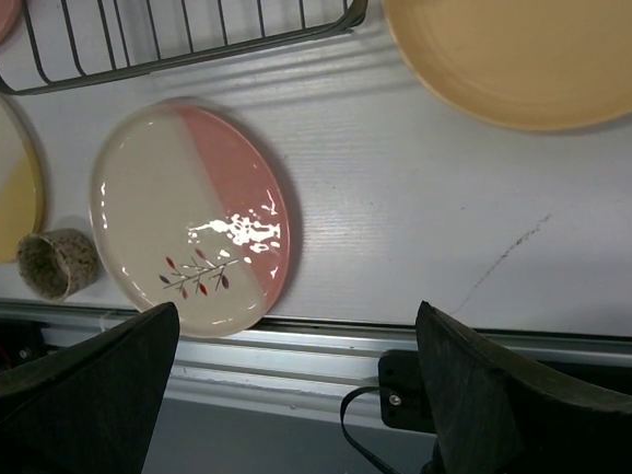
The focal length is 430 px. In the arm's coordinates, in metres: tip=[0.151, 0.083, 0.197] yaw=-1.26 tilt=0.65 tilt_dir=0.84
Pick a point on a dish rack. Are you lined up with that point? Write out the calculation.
Dish rack: at (135, 44)
Spot straight below the gripper: (398, 207)
Gap right in the image ≈ -0.223 m
Gap up in the image ≈ 0.122 m
Image right, in the arm's axes = (cos(yaw), sin(yaw)) = (cos(-1.26), sin(-1.26)) = (0.306, -0.952)
Image up, in the arm's axes = (-sin(yaw), cos(yaw)) = (0.952, 0.306)
Move = gap right × image right + gap up × image up = -0.223 × (0.306, -0.952) + 0.122 × (0.952, 0.306) = (0.048, 0.250) m
Goal = tip + move = (0.151, 0.083) + (0.048, 0.250) = (0.199, 0.333) m
Length of the move = √(0.048² + 0.250²) = 0.255 m
Lined up (within 0.02 m)? 0.255 ≥ 0.02, so no
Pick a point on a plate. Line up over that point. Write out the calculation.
Plate: at (188, 216)
Spot straight below the gripper: (398, 207)
Gap right in the image ≈ -0.182 m
Gap up in the image ≈ -0.019 m
Image right, in the arm's axes = (cos(yaw), sin(yaw)) = (cos(-1.26), sin(-1.26)) = (0.306, -0.952)
Image up, in the arm's axes = (-sin(yaw), cos(yaw)) = (0.952, 0.306)
Move = gap right × image right + gap up × image up = -0.182 × (0.306, -0.952) + (-0.019) × (0.952, 0.306) = (-0.074, 0.167) m
Goal = tip + move = (0.151, 0.083) + (-0.074, 0.167) = (0.077, 0.250) m
Length of the move = √((-0.074)² + 0.167²) = 0.183 m
Lined up before the move (within 0.02 m)? 0.183 ≥ 0.02, so no
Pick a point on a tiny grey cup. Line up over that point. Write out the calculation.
Tiny grey cup: at (65, 262)
Spot straight below the gripper: (398, 207)
Gap right in the image ≈ -0.305 m
Gap up in the image ≈ -0.067 m
Image right, in the arm's axes = (cos(yaw), sin(yaw)) = (cos(-1.26), sin(-1.26)) = (0.306, -0.952)
Image up, in the arm's axes = (-sin(yaw), cos(yaw)) = (0.952, 0.306)
Move = gap right × image right + gap up × image up = -0.305 × (0.306, -0.952) + (-0.067) × (0.952, 0.306) = (-0.157, 0.270) m
Goal = tip + move = (0.151, 0.083) + (-0.157, 0.270) = (-0.006, 0.353) m
Length of the move = √((-0.157)² + 0.270²) = 0.312 m
Lined up before the move (within 0.02 m)? 0.312 ≥ 0.02, so no
